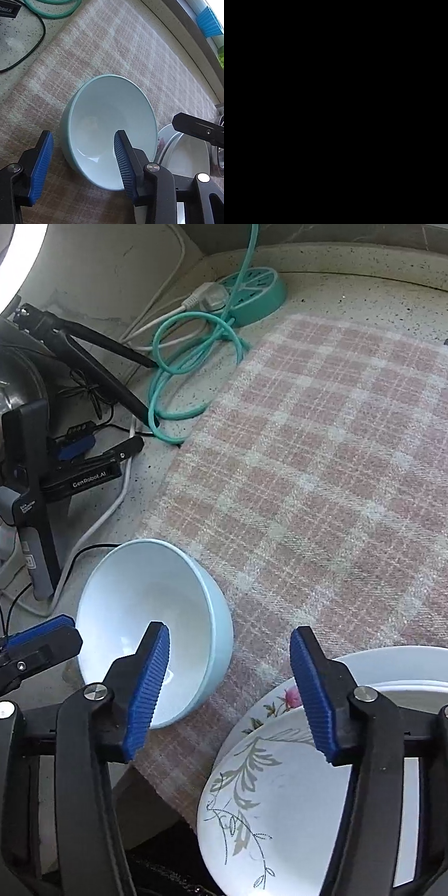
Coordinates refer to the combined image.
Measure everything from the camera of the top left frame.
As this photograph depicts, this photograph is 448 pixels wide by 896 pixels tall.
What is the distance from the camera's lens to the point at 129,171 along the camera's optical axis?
88mm

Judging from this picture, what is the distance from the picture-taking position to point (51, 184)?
168 millimetres

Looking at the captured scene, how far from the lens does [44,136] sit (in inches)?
4.26

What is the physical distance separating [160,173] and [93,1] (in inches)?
10.77

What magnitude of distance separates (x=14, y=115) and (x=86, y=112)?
0.075m

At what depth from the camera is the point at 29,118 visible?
16.3cm

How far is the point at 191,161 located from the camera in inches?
11.71

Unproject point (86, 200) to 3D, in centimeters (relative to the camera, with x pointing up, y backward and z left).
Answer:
(-10.8, -19.0, 2.7)

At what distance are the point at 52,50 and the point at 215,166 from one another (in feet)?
1.200

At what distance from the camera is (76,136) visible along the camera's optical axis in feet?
0.589

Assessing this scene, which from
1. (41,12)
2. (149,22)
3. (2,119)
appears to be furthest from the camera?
(149,22)

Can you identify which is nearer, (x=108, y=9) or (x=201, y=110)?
(x=108, y=9)

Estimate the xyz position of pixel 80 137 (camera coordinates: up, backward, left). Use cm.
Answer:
(-2.7, -18.3, 3.3)

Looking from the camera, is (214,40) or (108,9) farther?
(214,40)

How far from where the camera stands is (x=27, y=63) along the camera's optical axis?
0.648ft

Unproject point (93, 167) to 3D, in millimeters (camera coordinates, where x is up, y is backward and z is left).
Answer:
(-59, -178, 18)

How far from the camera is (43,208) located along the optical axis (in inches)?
6.14

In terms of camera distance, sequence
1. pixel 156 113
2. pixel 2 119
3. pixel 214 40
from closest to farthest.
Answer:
1. pixel 2 119
2. pixel 156 113
3. pixel 214 40

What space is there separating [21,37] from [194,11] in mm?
609

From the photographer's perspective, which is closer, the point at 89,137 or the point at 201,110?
the point at 89,137

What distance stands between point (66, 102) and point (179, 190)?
15.8cm

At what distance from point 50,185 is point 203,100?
476 mm

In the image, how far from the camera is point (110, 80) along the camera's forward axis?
0.559 ft
